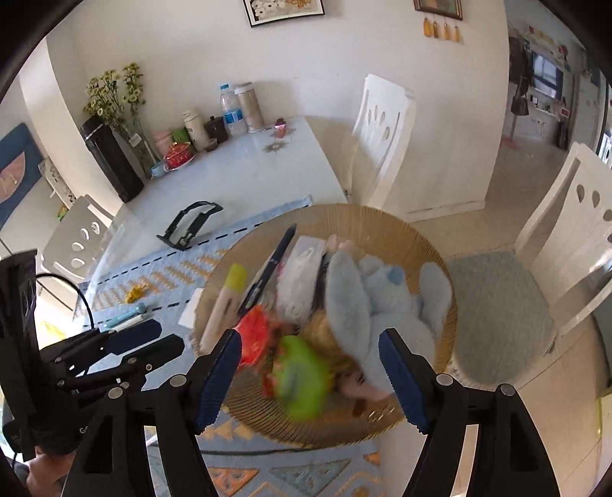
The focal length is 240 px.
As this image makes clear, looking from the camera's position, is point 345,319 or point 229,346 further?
point 345,319

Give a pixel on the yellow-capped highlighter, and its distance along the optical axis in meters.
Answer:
[224,306], 0.246 meters

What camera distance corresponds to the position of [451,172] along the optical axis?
1.07 m

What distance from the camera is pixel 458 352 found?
19.07 inches

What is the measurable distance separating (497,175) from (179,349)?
8.107 feet

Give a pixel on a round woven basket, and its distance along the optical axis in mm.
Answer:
(428,249), 223 mm

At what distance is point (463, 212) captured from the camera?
52.06 inches

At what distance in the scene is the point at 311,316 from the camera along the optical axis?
0.20 m

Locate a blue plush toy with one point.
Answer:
(383, 302)

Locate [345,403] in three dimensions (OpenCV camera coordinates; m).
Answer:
(0.035, 0.126, 0.197)

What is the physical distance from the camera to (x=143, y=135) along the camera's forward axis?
643mm

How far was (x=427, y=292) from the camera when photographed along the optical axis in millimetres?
197

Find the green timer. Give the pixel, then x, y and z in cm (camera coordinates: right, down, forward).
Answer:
(302, 382), at (-0.5, 9.0, 17.6)

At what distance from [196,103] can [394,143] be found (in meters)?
0.73

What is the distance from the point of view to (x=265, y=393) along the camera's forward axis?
8.40 inches

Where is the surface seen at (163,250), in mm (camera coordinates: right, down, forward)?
(-310, -43, 436)

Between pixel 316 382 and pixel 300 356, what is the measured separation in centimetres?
2.5

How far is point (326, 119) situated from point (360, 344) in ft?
3.03

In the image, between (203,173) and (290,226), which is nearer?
(290,226)

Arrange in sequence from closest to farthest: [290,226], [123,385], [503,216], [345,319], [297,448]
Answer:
1. [123,385]
2. [345,319]
3. [297,448]
4. [290,226]
5. [503,216]

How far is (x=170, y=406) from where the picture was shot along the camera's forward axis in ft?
0.19
